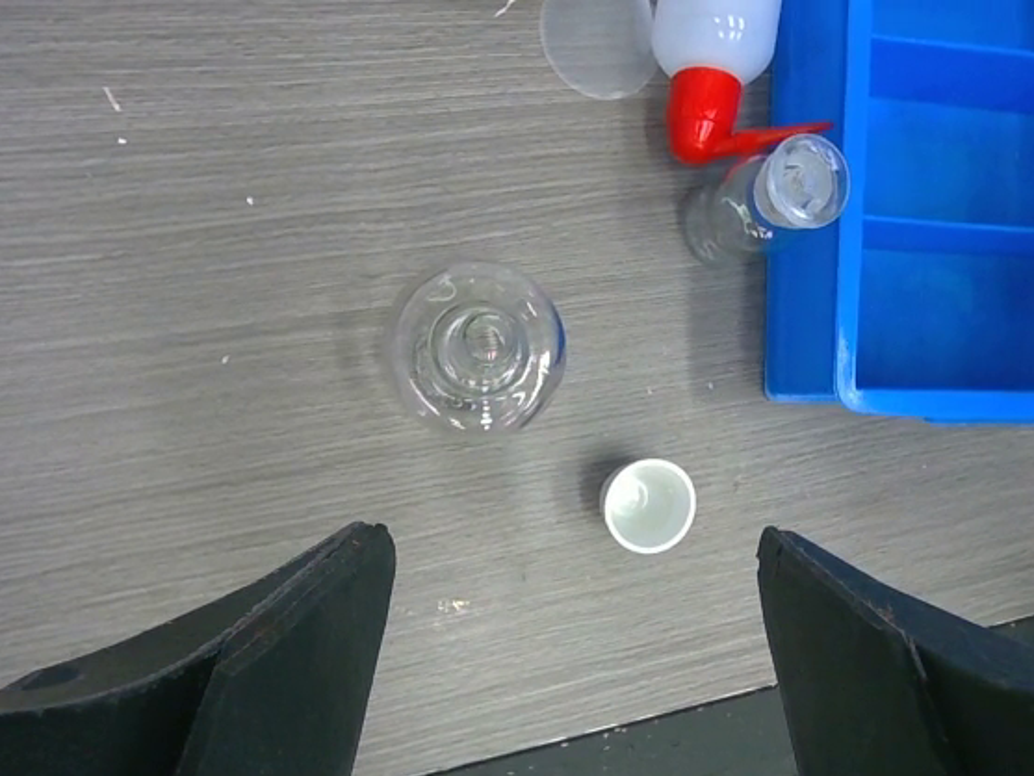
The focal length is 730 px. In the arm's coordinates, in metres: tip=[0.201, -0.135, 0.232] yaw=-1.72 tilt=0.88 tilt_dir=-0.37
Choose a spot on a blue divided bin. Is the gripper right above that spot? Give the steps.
Blue divided bin: at (1010, 129)
Going straight down, the gripper lands at: (466, 474)
Offset right in the image: about 0.308 m
Offset up in the image: about 0.195 m
Image right, in the arm's axes = (cos(yaw), sin(yaw)) = (cos(-1.72), sin(-1.72)) = (-0.149, -0.989)
Image up, in the arm's axes = (-sin(yaw), cos(yaw)) = (0.989, -0.149)
Move = offset right * image right + offset up * image up = 0.308 * (-0.149, -0.989) + 0.195 * (0.989, -0.149) = (0.147, -0.334) m
Goal = tip + move = (0.201, -0.135) + (0.147, -0.334) = (0.348, -0.469) m
Length of the move = sqrt(0.147^2 + (-0.334)^2) = 0.365 m
Lined up (within 0.02 m)? 0.365 >= 0.02, so no
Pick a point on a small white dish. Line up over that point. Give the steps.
Small white dish: at (648, 496)
Going straight down, the gripper lands at: (466, 474)
Offset right in the image: about 0.087 m
Offset up in the image: about -0.011 m
Image right, in the arm's axes = (cos(yaw), sin(yaw)) = (cos(-1.72), sin(-1.72)) = (-0.149, -0.989)
Image up, in the arm's axes = (-sin(yaw), cos(yaw)) = (0.989, -0.149)
Move = offset right * image right + offset up * image up = 0.087 * (-0.149, -0.989) + (-0.011) * (0.989, -0.149) = (-0.024, -0.084) m
Goal = tip + move = (0.201, -0.135) + (-0.024, -0.084) = (0.177, -0.219) m
Length of the move = sqrt((-0.024)^2 + (-0.084)^2) = 0.087 m
Lined up to begin with (within 0.02 m)? 0.087 >= 0.02, so no
